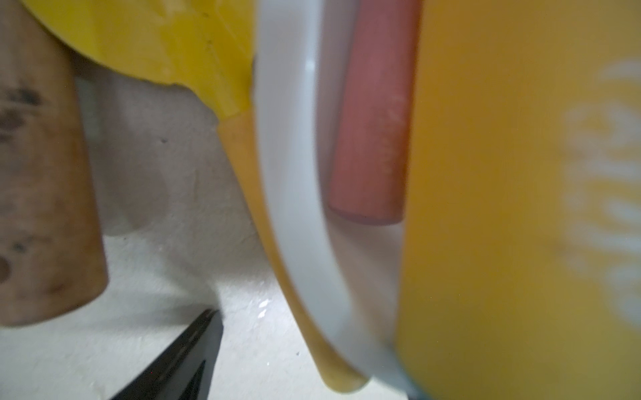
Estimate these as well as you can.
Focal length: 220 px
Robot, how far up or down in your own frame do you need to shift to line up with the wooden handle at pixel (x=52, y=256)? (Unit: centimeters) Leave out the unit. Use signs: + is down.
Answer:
-5.2
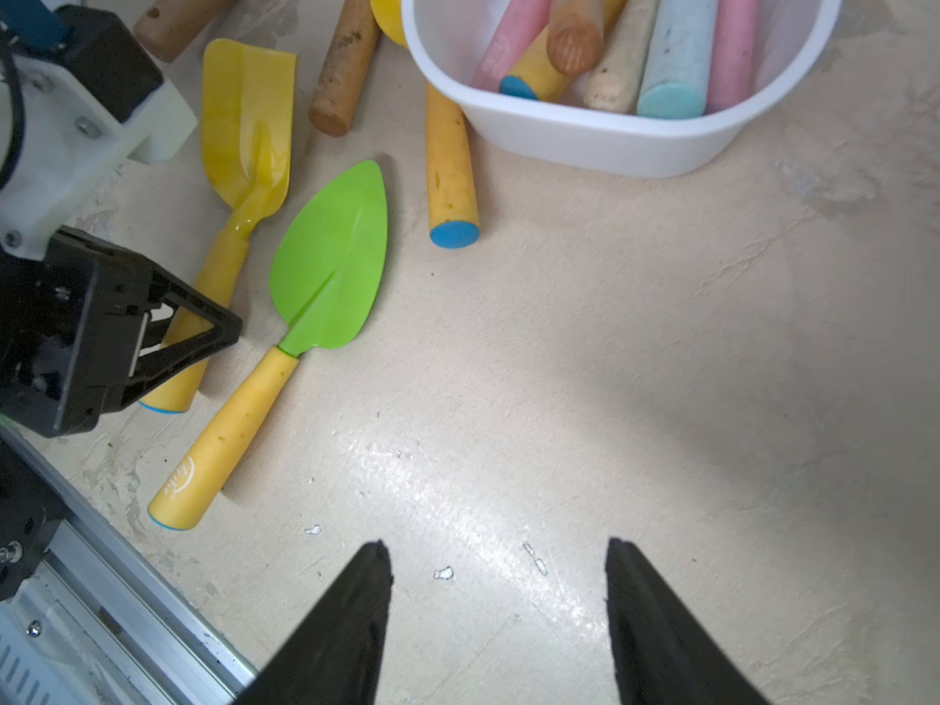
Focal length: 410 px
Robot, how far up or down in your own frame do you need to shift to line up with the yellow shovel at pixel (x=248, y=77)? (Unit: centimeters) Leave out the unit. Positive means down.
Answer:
-10.7
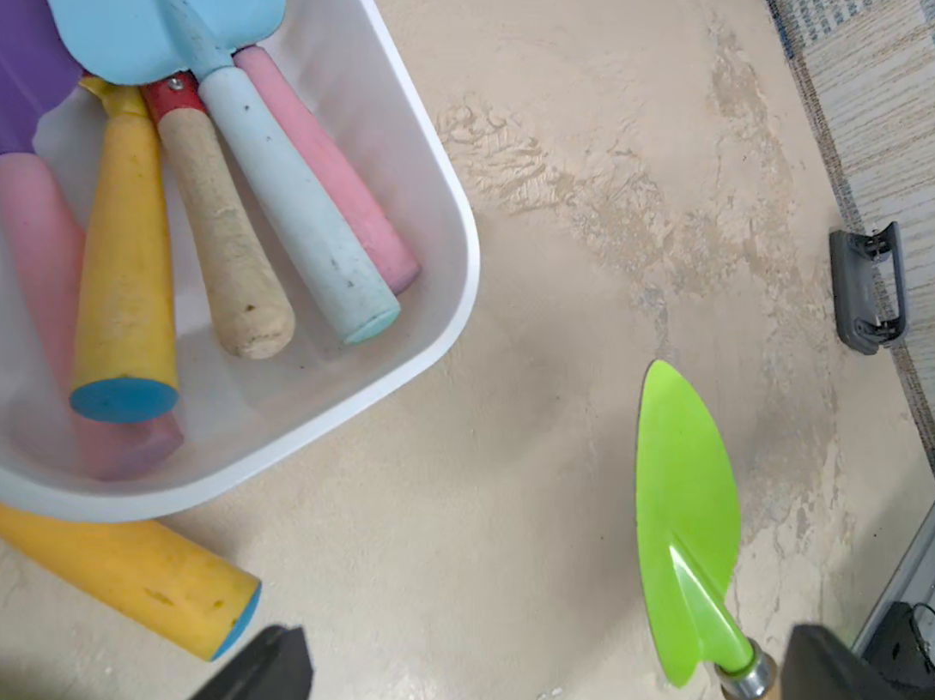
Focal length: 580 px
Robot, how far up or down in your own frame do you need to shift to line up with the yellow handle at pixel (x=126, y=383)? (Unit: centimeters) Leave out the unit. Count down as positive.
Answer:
-0.3
